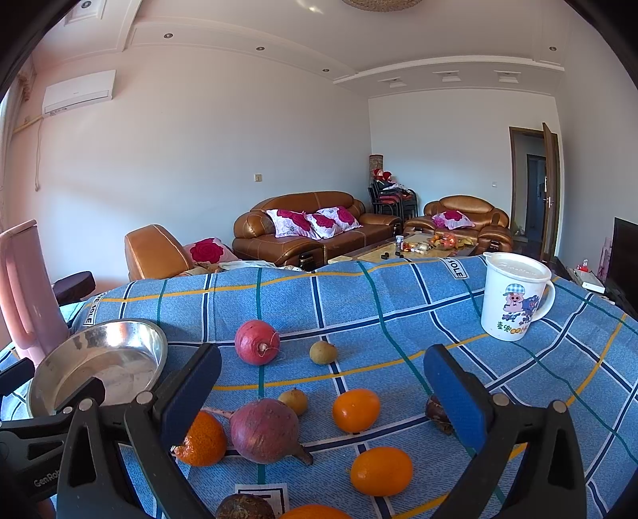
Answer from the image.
Would pushing the red radish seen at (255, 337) to the right, as seen from the camera, move it toward the white cartoon mug?
Answer:
yes
On which side should I place a label so it sits over the white cartoon mug, right or left?
Answer:
right
From the camera's view, to catch the red radish before it topples sideways into the orange seen at (355, 409), put the support on its left or right side?
Answer:
right
Would the red radish need a longer hook than the orange seen at (355, 409) to pull it in to the camera?
Answer:
yes
